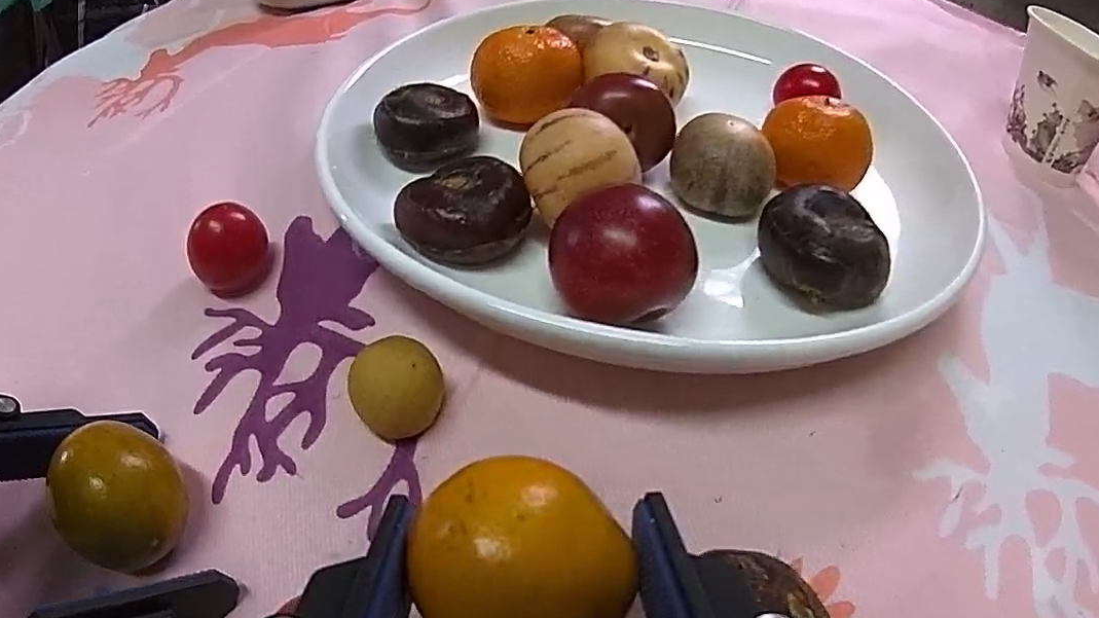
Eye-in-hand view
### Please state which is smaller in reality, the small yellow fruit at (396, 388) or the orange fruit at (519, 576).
small yellow fruit

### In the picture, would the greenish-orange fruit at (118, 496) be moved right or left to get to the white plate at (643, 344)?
right

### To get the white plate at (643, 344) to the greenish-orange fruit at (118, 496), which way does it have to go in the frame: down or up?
down

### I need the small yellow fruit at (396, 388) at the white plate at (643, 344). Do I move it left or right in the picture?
right

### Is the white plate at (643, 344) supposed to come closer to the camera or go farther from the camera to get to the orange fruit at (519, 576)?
closer

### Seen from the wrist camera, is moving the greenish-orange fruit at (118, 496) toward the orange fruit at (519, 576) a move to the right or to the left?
right

